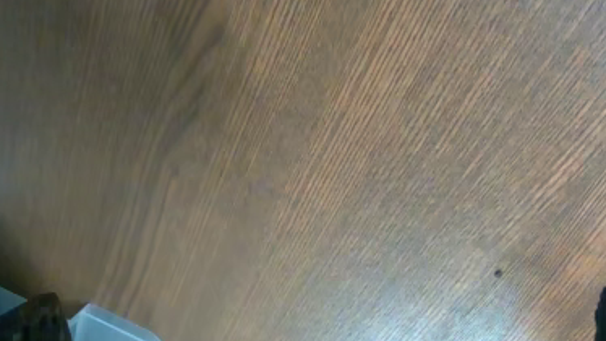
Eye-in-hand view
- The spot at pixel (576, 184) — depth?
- Looks like 26.0 centimetres.
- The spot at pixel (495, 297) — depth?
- Looks like 30.7 centimetres.
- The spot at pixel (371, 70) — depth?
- Looks like 26.1 centimetres.
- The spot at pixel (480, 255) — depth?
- Looks like 29.6 centimetres.
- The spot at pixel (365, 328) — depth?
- Looks like 34.6 centimetres.
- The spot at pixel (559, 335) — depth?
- Looks like 30.7 centimetres.
